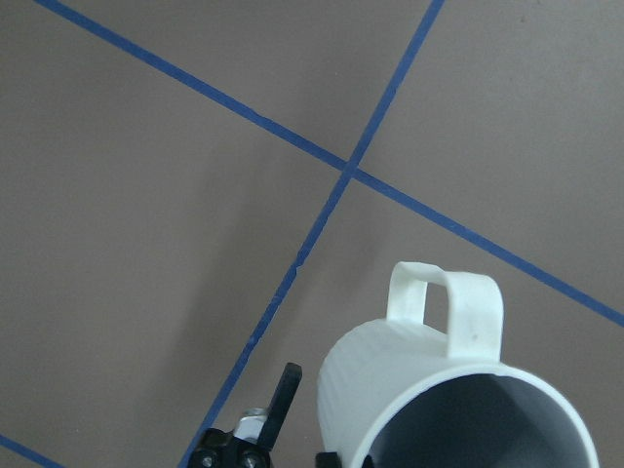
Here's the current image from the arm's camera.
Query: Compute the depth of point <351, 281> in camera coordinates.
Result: 42.4 cm
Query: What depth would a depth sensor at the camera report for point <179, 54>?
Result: 40.4 cm
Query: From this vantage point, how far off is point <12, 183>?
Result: 41.6 cm
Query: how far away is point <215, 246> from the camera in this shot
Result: 42.2 cm
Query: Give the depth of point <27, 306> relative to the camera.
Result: 42.8 cm
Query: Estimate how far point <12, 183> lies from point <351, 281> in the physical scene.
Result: 32.6 cm
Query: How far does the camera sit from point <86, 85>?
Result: 40.7 cm
